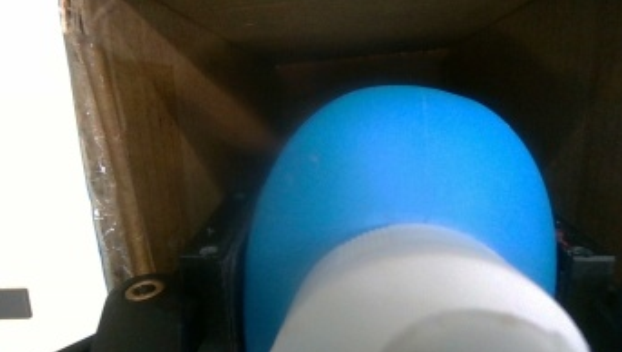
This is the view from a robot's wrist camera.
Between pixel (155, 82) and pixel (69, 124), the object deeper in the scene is pixel (69, 124).
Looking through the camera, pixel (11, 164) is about 26.2 cm away.
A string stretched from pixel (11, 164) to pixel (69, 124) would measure 5.0 cm.
